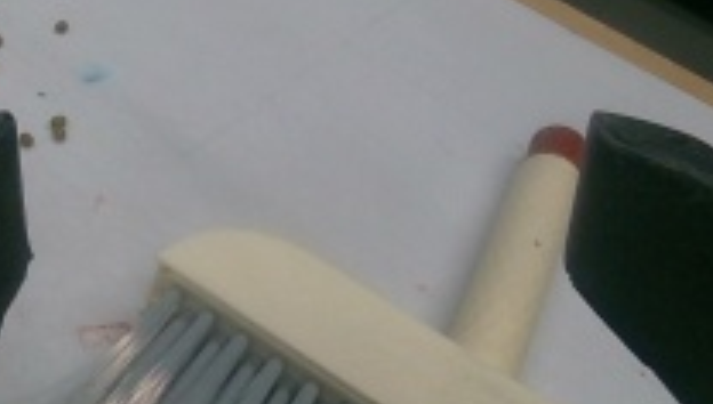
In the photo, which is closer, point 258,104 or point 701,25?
point 258,104

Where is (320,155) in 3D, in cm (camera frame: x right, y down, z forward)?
(-1.4, -1.7, 26.9)

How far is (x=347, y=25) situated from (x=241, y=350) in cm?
21.1

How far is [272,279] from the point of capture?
0.607ft

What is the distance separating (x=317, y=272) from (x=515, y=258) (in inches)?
2.99

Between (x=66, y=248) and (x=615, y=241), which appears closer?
(x=615, y=241)

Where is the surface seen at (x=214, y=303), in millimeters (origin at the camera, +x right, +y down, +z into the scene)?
(-34, 24, 176)

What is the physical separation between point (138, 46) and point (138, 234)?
0.095m

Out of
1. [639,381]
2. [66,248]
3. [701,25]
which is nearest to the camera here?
[66,248]

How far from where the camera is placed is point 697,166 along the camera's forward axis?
0.086 meters

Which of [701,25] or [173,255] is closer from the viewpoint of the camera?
[173,255]

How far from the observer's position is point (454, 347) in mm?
193

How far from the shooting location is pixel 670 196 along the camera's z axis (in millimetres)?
87

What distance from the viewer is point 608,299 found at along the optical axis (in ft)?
0.321

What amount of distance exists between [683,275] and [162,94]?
204 mm

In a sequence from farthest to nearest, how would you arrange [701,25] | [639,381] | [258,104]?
[701,25]
[258,104]
[639,381]

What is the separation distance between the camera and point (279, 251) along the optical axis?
0.193 metres

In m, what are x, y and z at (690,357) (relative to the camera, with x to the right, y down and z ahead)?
(0.035, 0.016, 0.087)

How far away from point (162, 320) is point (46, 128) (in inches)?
3.40

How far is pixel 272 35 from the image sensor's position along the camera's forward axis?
315 millimetres

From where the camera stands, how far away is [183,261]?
0.178 metres

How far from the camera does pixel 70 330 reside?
178 mm

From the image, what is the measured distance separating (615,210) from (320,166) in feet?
0.576
